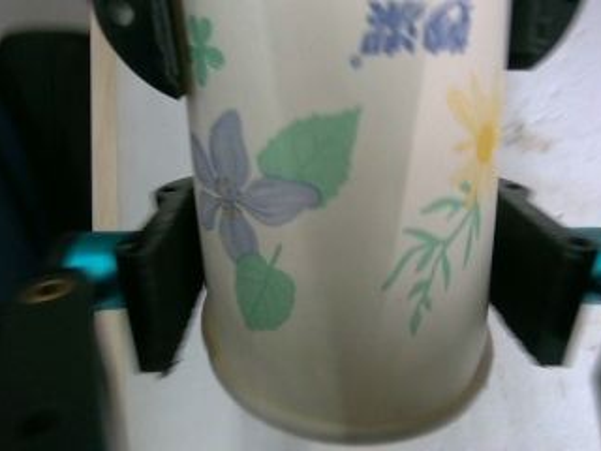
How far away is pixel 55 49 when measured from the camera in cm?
29.1

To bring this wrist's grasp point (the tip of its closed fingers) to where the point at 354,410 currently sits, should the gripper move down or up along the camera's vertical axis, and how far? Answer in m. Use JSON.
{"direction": "down", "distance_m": 0.030}

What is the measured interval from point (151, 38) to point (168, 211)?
0.035 metres

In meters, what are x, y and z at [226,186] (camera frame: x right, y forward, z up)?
(-0.013, 0.074, 0.007)

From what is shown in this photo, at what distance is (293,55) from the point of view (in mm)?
61

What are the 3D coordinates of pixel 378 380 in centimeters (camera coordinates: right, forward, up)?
(1.5, 7.8, -3.0)

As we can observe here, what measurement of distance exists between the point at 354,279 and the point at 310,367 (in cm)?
2.0

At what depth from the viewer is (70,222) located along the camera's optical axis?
0.835ft

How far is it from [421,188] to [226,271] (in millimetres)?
40

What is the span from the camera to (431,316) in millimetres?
77

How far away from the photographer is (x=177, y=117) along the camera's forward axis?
0.177 meters

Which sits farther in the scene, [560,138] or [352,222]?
[560,138]

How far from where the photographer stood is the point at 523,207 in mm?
89

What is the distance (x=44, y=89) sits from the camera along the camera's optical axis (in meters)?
0.277

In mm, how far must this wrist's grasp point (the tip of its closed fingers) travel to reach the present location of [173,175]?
90

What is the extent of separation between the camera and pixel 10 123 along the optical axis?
0.237 m

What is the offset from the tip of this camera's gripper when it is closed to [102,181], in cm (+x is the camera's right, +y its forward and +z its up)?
(-9.2, 5.7, 2.5)

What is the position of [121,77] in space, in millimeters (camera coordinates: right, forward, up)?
(-80, 181, 65)

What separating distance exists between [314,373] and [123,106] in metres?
0.151

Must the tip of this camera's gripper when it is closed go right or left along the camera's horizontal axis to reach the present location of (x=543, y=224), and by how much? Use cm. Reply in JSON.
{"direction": "right", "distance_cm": 3.9}

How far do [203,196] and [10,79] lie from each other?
0.282 metres

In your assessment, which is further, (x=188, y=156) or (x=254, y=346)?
(x=188, y=156)

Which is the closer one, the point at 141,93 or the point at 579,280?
the point at 579,280

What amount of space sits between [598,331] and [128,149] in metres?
0.206

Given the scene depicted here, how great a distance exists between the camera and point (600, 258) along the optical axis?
71 millimetres
